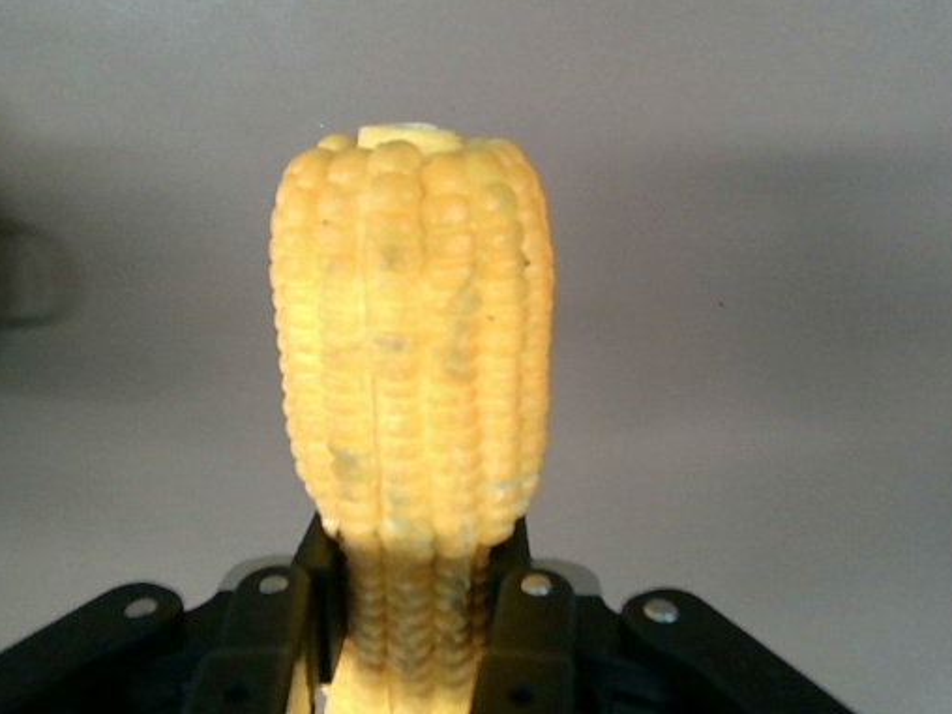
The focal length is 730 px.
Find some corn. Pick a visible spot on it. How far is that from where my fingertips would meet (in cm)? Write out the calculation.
Where the fingertips would meet: at (427, 531), depth ≈ 16.4 cm
Corn: at (409, 231), depth ≈ 10.9 cm
Ahead = object depth - fingertip depth = 10.9 - 16.4 = -5.5 cm
Right of the fingertips ≈ 0.1 cm
Down from the fingertips ≈ -6.5 cm
Total distance = √(ahead² + right² + down²) = √((-5.5)² + 0.1² + (-6.5)²) = 8.5 cm
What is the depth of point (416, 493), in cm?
12.0
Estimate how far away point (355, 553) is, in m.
0.13
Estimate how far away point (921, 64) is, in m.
0.42
